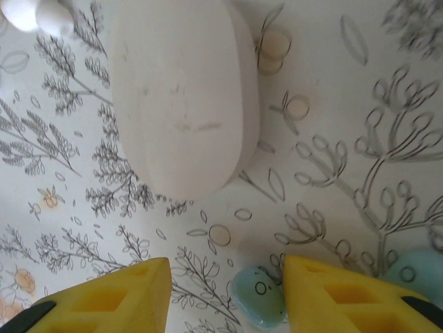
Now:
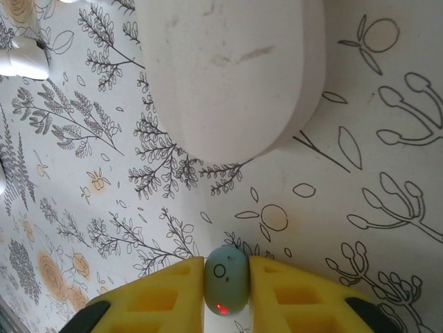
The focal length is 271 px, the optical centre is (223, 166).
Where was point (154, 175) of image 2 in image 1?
[112, 196]
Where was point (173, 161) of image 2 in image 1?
[131, 185]
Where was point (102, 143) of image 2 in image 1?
[57, 163]
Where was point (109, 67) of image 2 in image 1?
[69, 95]
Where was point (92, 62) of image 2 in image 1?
[49, 87]
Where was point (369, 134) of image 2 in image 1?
[290, 176]
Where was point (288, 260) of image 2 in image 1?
[231, 269]
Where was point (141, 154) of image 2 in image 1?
[99, 176]
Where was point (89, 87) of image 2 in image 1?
[45, 110]
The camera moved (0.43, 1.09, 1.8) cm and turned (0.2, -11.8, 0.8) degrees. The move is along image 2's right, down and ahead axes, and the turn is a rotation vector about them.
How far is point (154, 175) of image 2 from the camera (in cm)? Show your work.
Same point in image 1: (112, 196)
Lens distortion: small
Corrected for the turn = (112, 196) rotated by (-0.2, 11.8, -0.8) degrees = (173, 196)
Shift in y = 196 - 175 = 21 px
Pixels from centre = 196 - 166 = 30 px
Depth = (focal length * move down - pixels from centre * move ahead) / shift = (271 * 1.09 - 30 * 1.8) / 21 = (295.39 - 54) / 21 = 241.39 / 21 = 11.5 cm
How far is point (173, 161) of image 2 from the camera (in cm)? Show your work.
Same point in image 1: (131, 185)
Lens distortion: small
Corrected for the turn = (131, 185) rotated by (-0.2, 11.8, -0.8) degrees = (190, 186)
Shift in y = 186 - 161 = 25 px
Pixels from centre = 186 - 166 = 20 px
Depth = (focal length * move down - pixels from centre * move ahead) / shift = (271 * 1.09 - 20 * 1.8) / 25 = (295.39 - 36) / 25 = 259.39 / 25 = 10.4 cm
